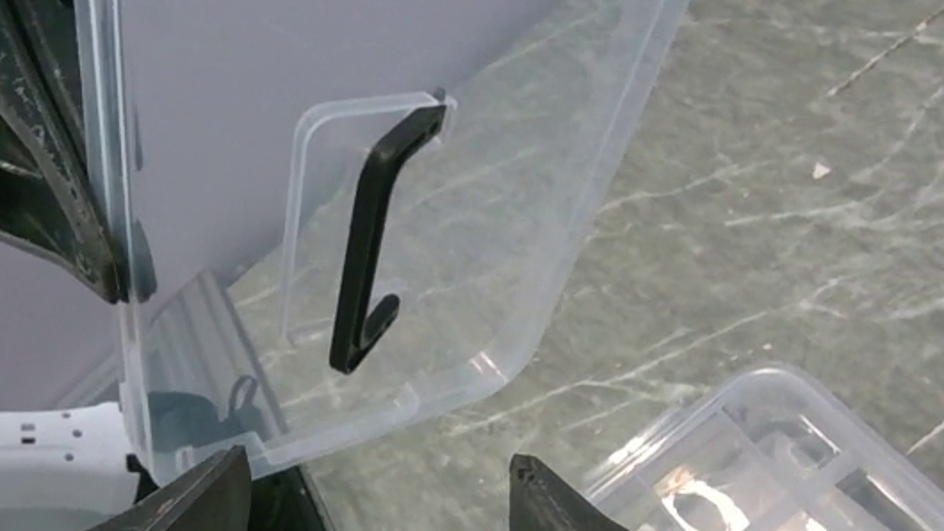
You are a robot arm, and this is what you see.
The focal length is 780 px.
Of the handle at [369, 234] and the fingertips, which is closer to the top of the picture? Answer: The handle at [369, 234]
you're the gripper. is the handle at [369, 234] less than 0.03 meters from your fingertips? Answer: Nope
